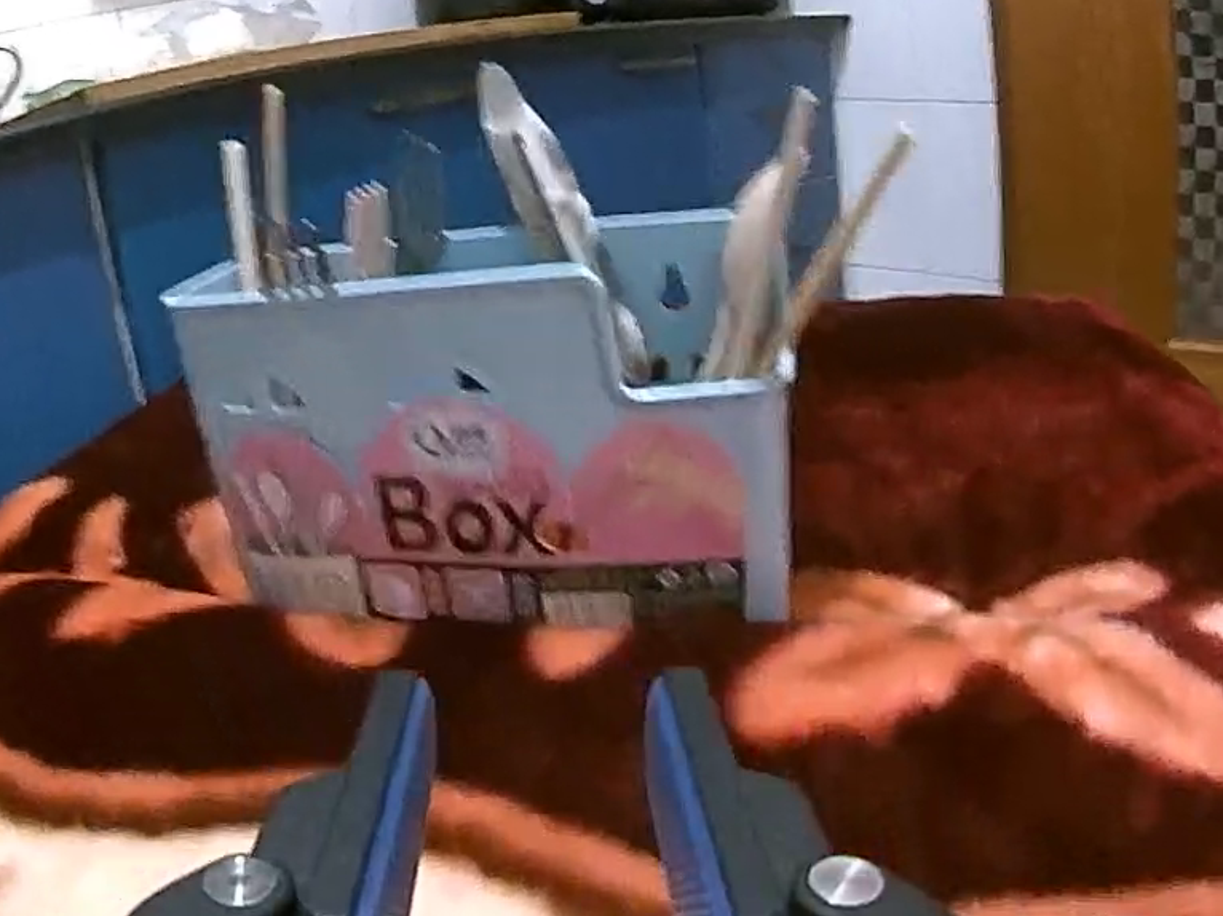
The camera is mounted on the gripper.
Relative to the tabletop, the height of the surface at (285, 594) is 0.0 cm.
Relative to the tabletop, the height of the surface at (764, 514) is 2.8 cm.
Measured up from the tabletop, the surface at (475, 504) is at 3.8 cm.
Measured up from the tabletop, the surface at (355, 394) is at 7.4 cm.
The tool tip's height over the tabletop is 7.9 cm.
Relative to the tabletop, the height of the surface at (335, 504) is 3.8 cm.
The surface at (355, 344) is 8.9 cm above the tabletop.
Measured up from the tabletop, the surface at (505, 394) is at 7.1 cm.
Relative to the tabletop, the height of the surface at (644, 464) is 4.8 cm.
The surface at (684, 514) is 3.1 cm above the tabletop.
